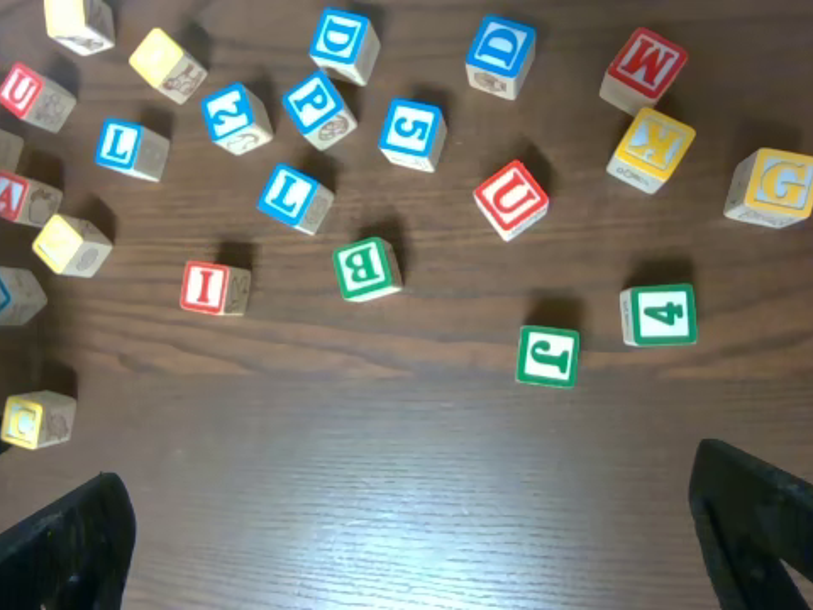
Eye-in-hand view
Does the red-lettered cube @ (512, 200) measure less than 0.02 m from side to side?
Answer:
No.
